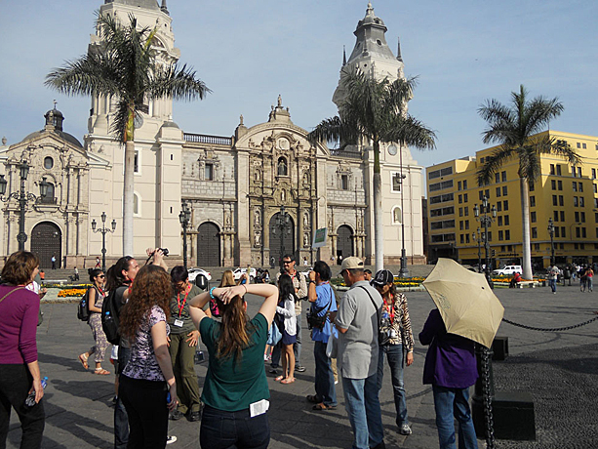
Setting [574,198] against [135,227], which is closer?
[135,227]

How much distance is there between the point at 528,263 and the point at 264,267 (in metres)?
19.9

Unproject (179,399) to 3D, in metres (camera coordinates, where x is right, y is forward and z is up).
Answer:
(-1.44, 5.63, -2.10)

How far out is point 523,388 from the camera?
6827 mm

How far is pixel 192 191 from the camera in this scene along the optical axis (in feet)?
132

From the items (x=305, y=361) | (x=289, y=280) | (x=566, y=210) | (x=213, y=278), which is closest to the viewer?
(x=289, y=280)

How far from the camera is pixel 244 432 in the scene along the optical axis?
2.80m

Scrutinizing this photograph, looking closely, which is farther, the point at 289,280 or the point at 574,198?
the point at 574,198

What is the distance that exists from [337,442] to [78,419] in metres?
3.11

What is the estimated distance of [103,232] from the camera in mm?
32376

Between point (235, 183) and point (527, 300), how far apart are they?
1087 inches

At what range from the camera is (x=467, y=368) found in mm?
4071

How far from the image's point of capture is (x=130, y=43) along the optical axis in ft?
54.0

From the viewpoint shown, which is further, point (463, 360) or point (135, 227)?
point (135, 227)

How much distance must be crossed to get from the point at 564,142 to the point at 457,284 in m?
27.8

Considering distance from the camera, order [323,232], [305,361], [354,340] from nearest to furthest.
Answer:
1. [354,340]
2. [305,361]
3. [323,232]

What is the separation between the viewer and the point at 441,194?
70.4 m

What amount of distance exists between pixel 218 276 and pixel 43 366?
1119 inches

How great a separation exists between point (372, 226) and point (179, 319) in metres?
41.8

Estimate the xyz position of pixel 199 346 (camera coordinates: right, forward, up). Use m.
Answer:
(-2.11, 9.95, -2.60)

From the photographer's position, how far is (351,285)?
4.78 metres

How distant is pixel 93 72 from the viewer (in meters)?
16.5

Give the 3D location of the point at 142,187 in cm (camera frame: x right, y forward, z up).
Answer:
(-1259, 3775, 295)
